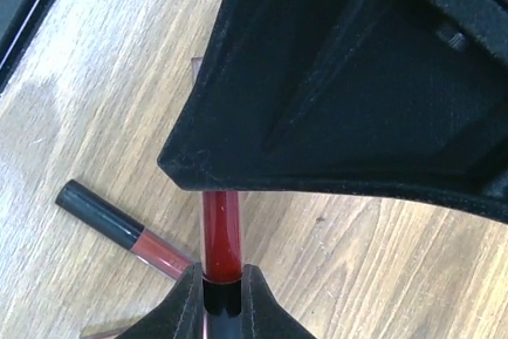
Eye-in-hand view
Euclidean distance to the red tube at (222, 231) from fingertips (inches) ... 0.9
